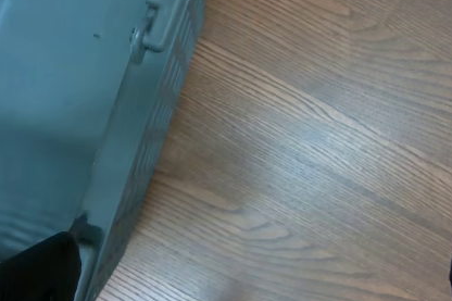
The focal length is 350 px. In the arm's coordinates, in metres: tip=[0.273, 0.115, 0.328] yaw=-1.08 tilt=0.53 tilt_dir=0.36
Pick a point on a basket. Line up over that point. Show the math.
Basket: at (42, 95)
Going straight down, the gripper lands at: (237, 174)
Offset right in the image ≈ -0.229 m
Offset up in the image ≈ 0.089 m
Image right, in the arm's axes = (cos(yaw), sin(yaw)) = (cos(-1.08), sin(-1.08)) = (0.471, -0.882)
Image up, in the arm's axes = (-sin(yaw), cos(yaw)) = (0.882, 0.471)
Move = offset right × image right + offset up × image up = -0.229 × (0.471, -0.882) + 0.089 × (0.882, 0.471) = (-0.029, 0.244) m
Goal = tip + move = (0.273, 0.115) + (-0.029, 0.244) = (0.244, 0.359) m
Distance to move = √((-0.029)² + 0.244²) = 0.246 m
Lined up to begin with (within 0.02 m)? 0.246 ≥ 0.02, so no
